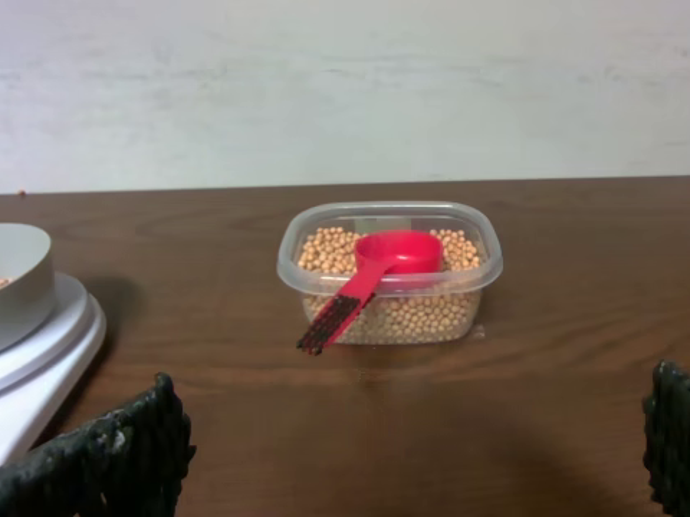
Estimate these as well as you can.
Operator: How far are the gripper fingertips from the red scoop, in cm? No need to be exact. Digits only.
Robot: 24
